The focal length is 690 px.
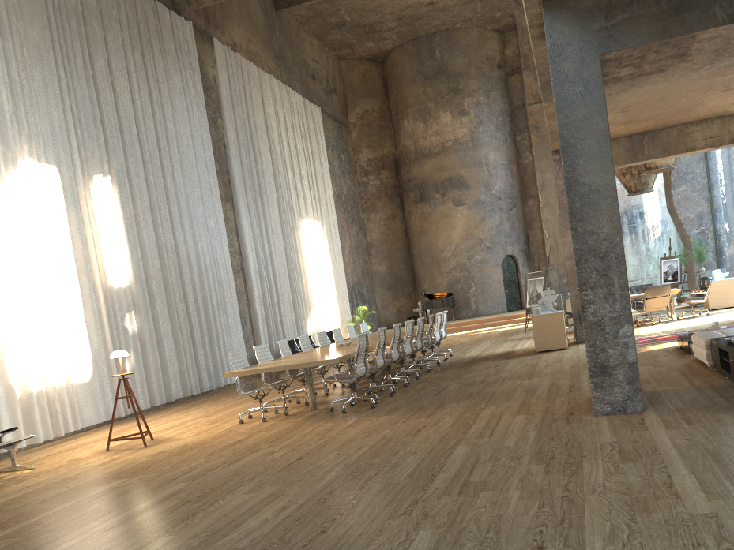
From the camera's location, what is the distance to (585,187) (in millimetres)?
6490

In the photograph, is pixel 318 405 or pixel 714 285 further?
pixel 714 285

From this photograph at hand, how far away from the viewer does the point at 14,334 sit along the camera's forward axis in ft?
33.8

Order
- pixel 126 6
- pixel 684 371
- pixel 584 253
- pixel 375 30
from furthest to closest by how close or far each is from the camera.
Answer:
pixel 375 30 > pixel 126 6 > pixel 684 371 > pixel 584 253

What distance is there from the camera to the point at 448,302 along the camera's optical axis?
26795mm

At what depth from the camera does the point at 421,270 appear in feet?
96.2

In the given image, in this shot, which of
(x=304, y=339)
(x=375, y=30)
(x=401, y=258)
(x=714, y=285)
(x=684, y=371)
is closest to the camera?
(x=684, y=371)

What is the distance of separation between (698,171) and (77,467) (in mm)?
17429

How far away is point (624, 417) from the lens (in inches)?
244

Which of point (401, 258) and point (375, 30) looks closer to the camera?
point (375, 30)

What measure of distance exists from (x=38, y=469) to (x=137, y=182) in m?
7.17

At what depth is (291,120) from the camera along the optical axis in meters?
22.8

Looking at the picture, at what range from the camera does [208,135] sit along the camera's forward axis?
17277 mm

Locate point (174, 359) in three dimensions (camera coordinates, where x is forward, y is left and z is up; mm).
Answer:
(14037, 3910, -1716)

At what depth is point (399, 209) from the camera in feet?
99.4

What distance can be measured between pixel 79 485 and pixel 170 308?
25.2ft

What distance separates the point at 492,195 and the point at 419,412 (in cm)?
2088

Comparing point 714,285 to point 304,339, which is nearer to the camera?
point 304,339

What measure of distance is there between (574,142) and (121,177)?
968 cm

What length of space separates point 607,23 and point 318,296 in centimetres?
1663

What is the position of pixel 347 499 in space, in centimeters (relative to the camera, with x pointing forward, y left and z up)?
(483, 14, -160)

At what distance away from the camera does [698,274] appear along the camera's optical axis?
19119 millimetres

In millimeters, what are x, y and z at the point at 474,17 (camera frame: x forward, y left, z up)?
(27536, -4065, 9628)
